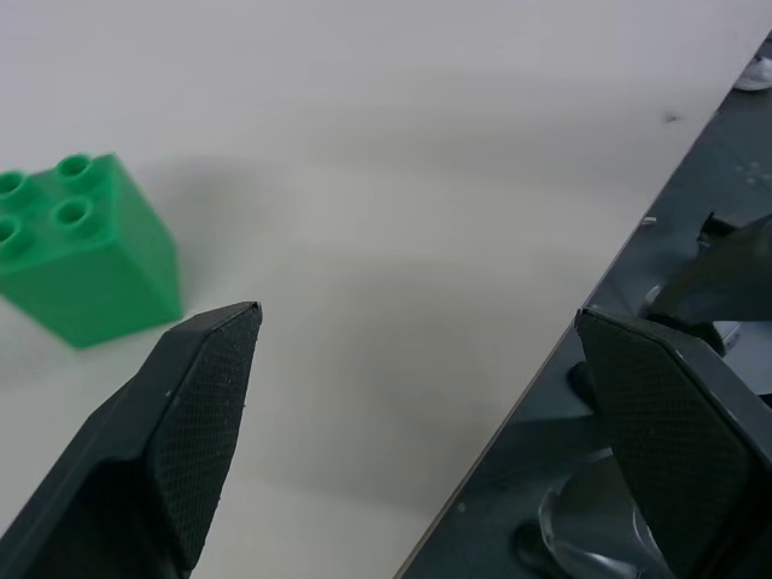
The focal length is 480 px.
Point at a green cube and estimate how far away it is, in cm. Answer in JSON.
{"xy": [82, 251], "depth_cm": 11.7}
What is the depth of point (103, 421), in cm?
6.1
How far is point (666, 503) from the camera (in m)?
0.071
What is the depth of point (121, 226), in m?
0.123
